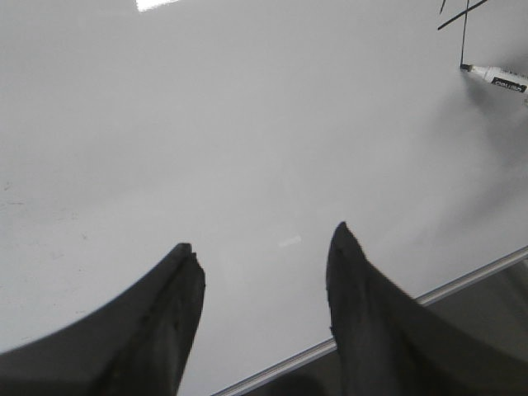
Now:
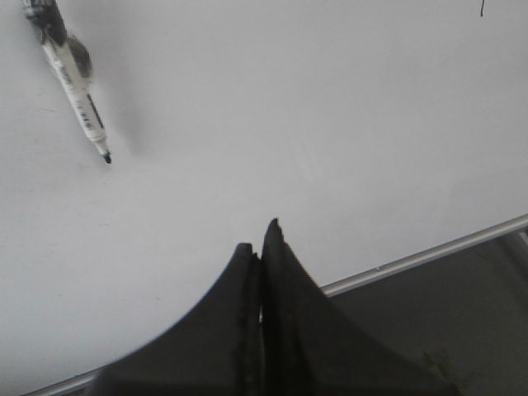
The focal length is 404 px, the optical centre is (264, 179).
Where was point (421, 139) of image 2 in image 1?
[408, 192]
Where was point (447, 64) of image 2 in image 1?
[427, 120]
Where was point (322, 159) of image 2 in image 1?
[311, 223]
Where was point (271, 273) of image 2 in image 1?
on the gripper
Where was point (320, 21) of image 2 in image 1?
[297, 95]
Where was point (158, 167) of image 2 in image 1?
[144, 251]
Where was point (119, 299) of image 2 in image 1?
hidden
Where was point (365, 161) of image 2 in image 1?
[354, 220]
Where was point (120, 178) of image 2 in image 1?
[104, 267]
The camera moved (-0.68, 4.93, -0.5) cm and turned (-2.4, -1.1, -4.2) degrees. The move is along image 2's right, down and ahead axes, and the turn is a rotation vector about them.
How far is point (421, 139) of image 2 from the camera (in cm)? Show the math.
Match in image 1: (408, 192)
Lens distortion: small
Without the rotation = (408, 192) rotated by (2.4, 1.1, 4.2) degrees = (416, 186)
Shift in y = 186 − 139 = 47 px
Pixels from centre = 186 − 179 = 7 px
Depth = (focal length × move down − pixels from centre × move ahead) ÷ shift = (404 × 4.93 − 7 × (-0.5)) ÷ 47 = (1991.72 − (-3.5)) ÷ 47 = 1995.22 ÷ 47 = 42.5 cm
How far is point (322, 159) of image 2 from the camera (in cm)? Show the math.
Match in image 1: (311, 223)
Lens distortion: small
Without the rotation = (311, 223) rotated by (2.4, 1.1, 4.2) degrees = (316, 210)
Shift in y = 210 − 159 = 51 px
Pixels from centre = 210 − 179 = 31 px
Depth = (focal length × move down − pixels from centre × move ahead) ÷ shift = (404 × 4.93 − 31 × (-0.5)) ÷ 51 = (1991.72 − (-15.5)) ÷ 51 = 2007.22 ÷ 51 = 39.4 cm
